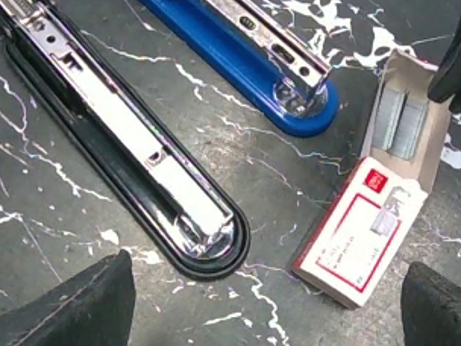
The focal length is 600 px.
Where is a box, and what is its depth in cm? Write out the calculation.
Location: (344, 258)
Edge pixels: (353, 170), (422, 202)
Size in pixels = sqrt((422 - 353)^2 + (202 - 170)^2) = 76 px
Actual size ≈ 3.8 cm
Distance from the camera = focal length * actual size / size in pixels = 600 * 3.8 / 76 = 30.0 cm
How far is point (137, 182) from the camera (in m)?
0.290
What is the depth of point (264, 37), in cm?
29.1
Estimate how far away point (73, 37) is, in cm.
27.8
